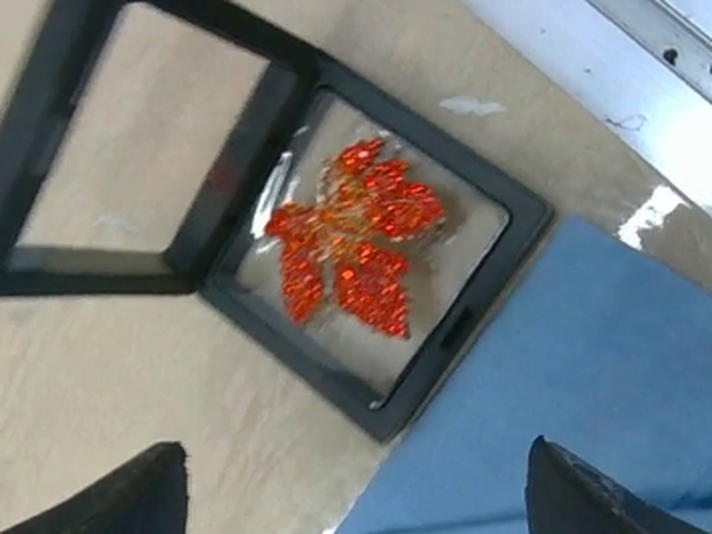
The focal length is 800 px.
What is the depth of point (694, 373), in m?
0.17
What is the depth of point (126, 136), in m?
0.22
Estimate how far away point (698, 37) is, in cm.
18.3
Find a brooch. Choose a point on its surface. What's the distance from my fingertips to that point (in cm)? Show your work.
Where the fingertips would meet: pixel (355, 462), depth ≈ 14.9 cm
Brooch: pixel (343, 234), depth ≈ 18.4 cm
Ahead = object depth − fingertip depth = 18.4 − 14.9 = 3.5 cm
Right of the fingertips ≈ -0.3 cm
Down from the fingertips ≈ -4.9 cm
Straight-line distance = √(ahead² + right² + down²) = √(3.5² + (-0.3)² + (-4.9)²) = 6.0 cm
